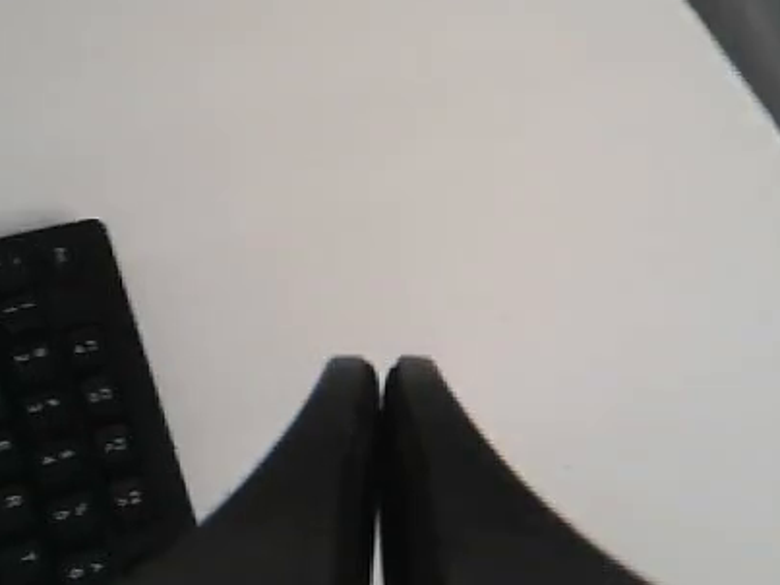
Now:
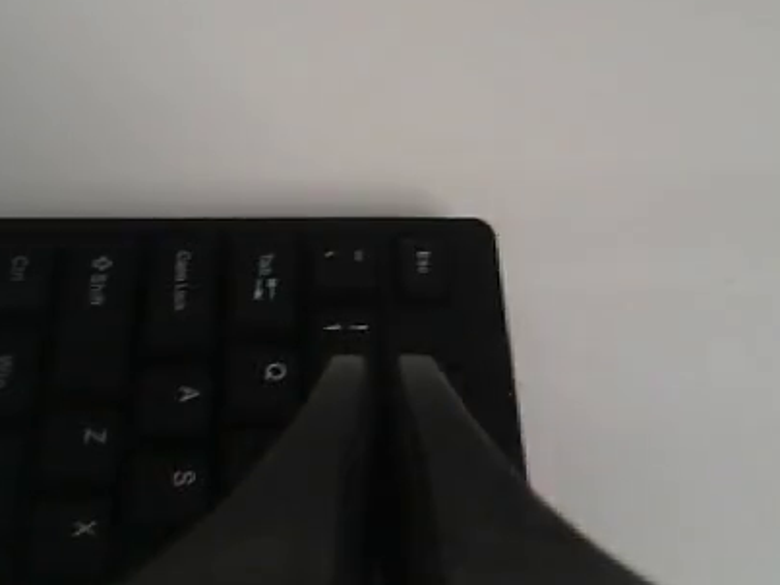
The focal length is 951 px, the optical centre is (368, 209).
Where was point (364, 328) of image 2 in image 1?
[32, 305]
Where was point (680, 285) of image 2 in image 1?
[230, 231]
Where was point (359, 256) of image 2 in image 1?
[17, 261]
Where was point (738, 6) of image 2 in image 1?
[244, 40]
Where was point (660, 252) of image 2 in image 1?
[216, 214]
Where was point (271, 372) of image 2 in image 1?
out of view
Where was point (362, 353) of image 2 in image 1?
[32, 320]
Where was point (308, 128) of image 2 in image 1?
out of view
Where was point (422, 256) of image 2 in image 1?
[59, 251]
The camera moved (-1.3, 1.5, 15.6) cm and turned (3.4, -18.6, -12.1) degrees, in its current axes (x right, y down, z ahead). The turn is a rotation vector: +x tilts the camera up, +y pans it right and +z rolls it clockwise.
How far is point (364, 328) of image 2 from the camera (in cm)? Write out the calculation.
Match in image 1: (32, 305)
Lens distortion: small
Without the rotation = (32, 305) rotated by (-3.4, 18.6, 12.1) degrees = (333, 318)
Disparity in x = 333 - 364 = -31 px
Pixels from centre = 333 - 368 = -35 px
Depth = (focal length × move right - pixels from centre × move ahead) / disparity = (951 × (-1.3) - (-35) × 15.6) / (-31) = (-1236.3 - (-546)) / (-31) = -690.3 / (-31) = 22.3 cm
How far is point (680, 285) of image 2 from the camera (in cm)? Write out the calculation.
Match in image 1: (230, 231)
Lens distortion: small
Without the rotation = (230, 231) rotated by (-3.4, 18.6, 12.1) degrees = (532, 291)
Disparity in x = 532 - 680 = -148 px
Pixels from centre = 532 - 368 = 164 px
Depth = (focal length × move right - pixels from centre × move ahead) / disparity = (951 × (-1.3) - 164 × 15.6) / (-148) = (-1236.3 - 2558.4) / (-148) = -3794.7 / (-148) = 25.6 cm
